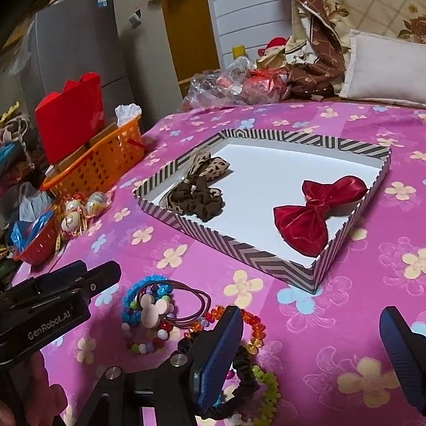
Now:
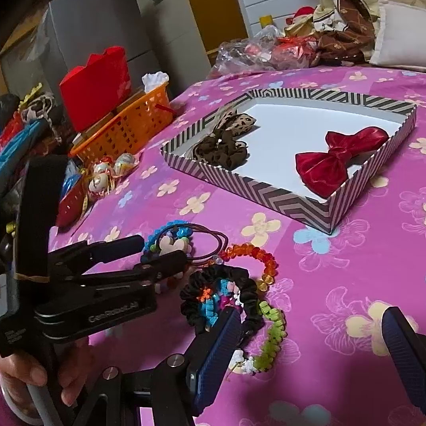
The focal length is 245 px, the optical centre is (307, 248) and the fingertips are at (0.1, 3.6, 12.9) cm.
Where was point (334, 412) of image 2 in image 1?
out of view
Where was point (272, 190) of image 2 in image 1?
[255, 251]
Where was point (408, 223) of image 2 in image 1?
[389, 276]
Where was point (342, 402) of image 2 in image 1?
out of view
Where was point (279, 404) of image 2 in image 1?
out of view
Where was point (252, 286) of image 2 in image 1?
[243, 353]
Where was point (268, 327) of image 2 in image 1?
[263, 389]
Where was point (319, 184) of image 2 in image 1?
[299, 240]
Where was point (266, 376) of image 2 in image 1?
out of view
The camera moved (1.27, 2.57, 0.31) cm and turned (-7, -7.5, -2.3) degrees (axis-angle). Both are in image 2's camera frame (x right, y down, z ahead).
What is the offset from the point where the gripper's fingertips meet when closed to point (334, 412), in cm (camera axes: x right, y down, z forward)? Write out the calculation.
In image 1: out of view, so can't triangulate
Depth by eye ≈ 12.4 cm
Right of the camera ≈ 1.7 cm
Down from the camera ≈ 10.0 cm
Offset = (right, down, depth) − fingertips = (1.7, 10.0, 12.4) − (0.1, 3.6, 12.9) = (1.6, 6.4, -0.5) cm
Between the fingers? no
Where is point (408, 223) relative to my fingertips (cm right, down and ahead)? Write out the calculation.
In image 1: (389, 276)
Lens distortion: too large to triangulate
Depth by eye ≈ 19.9 cm
Right of the camera ≈ 8.8 cm
Down from the camera ≈ -2.2 cm
Offset = (right, down, depth) − fingertips = (8.8, -2.2, 19.9) − (0.1, 3.6, 12.9) = (8.7, -5.8, 7.0) cm
Between the fingers? no
